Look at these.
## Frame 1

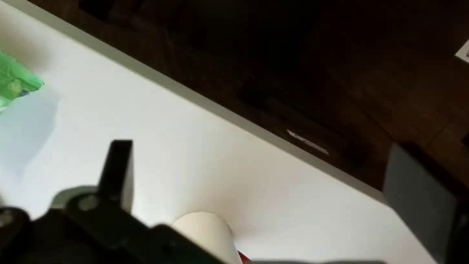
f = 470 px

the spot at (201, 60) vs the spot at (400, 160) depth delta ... 50 cm.
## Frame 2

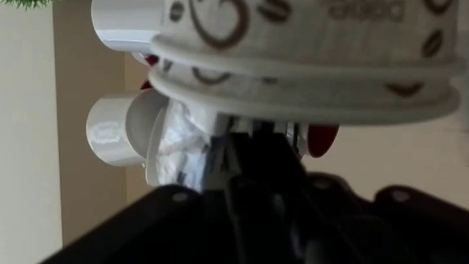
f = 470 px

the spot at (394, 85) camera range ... 11 cm.
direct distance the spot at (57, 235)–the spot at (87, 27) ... 41 cm.
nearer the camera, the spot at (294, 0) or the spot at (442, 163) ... The spot at (294, 0).
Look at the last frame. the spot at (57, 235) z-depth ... 90 cm.
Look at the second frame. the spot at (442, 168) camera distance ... 106 cm.
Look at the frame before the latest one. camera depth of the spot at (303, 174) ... 54 cm.
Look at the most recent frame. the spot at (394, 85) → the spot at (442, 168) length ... 103 cm.
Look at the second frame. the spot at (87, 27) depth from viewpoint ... 88 cm.
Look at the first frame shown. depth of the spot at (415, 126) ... 86 cm.
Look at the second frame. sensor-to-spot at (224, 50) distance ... 11 cm.
